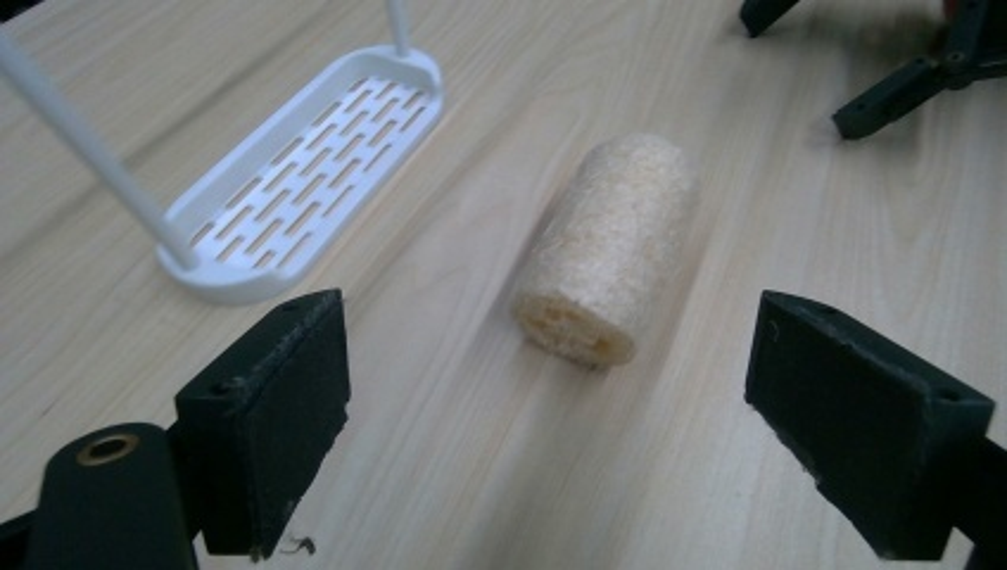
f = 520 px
To fit around the roll, the fingers should spread 4.6 cm.
A ruler laid along the roll would read about 8.9 cm.
Between the rack and the roll, the nearer to the camera turns out to be the roll.
